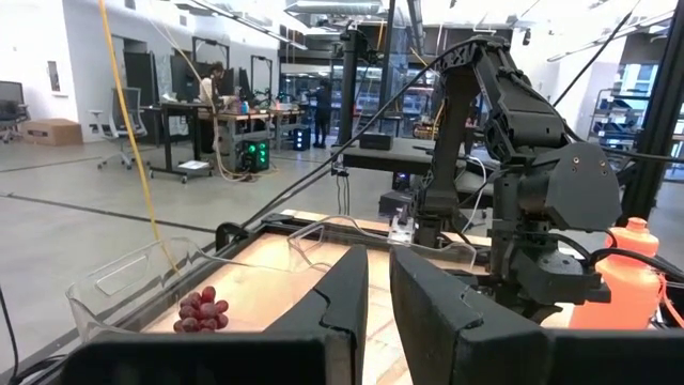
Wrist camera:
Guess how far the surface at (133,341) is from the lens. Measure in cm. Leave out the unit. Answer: 3.5
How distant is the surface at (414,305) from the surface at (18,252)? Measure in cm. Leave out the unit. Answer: 330.4
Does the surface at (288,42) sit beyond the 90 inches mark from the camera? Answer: yes
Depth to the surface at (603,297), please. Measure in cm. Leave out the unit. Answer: 36.2
